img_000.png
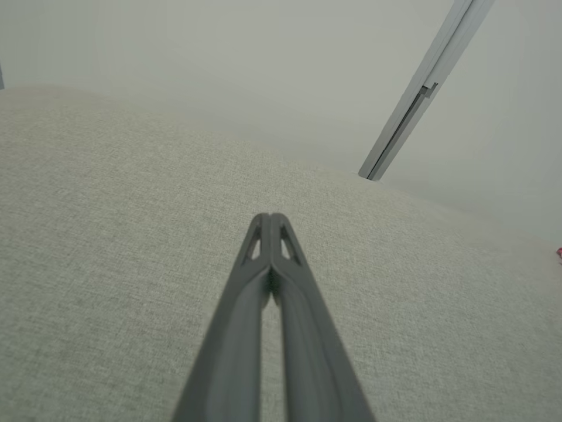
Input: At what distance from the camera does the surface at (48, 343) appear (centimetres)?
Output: 15.0 cm
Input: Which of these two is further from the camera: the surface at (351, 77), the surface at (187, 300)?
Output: the surface at (351, 77)
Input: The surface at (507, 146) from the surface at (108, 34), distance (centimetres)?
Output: 97.9 cm
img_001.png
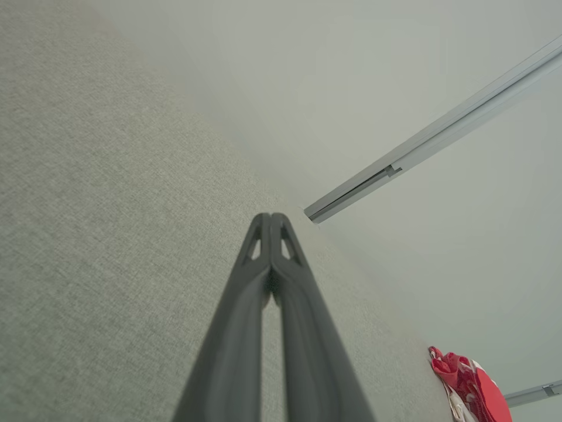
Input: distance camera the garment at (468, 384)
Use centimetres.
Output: 49.9 cm
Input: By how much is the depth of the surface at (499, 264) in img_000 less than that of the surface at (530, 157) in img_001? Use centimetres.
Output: 28.9 cm
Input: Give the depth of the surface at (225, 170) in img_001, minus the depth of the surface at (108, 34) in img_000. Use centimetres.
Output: -28.3 cm
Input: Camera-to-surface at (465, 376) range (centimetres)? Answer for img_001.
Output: 50.8 cm
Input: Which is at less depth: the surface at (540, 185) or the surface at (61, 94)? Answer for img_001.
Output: the surface at (61, 94)
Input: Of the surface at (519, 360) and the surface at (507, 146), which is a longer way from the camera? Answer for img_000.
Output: the surface at (507, 146)
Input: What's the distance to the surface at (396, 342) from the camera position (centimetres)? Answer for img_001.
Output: 44.3 cm
